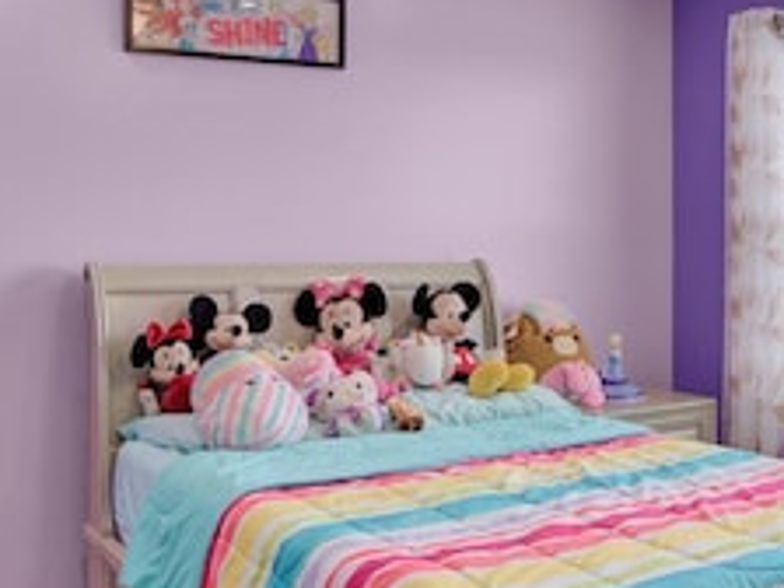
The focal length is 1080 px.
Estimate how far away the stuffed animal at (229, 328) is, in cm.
345.5
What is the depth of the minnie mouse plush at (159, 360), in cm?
335.0
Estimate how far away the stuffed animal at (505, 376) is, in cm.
370.3
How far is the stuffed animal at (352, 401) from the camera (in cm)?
324.0
